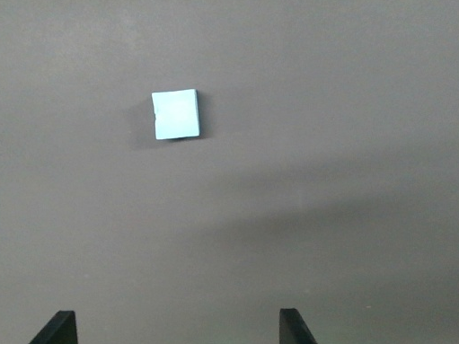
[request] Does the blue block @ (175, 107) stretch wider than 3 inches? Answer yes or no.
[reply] No
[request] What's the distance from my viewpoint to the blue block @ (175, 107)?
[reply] 46.5 centimeters
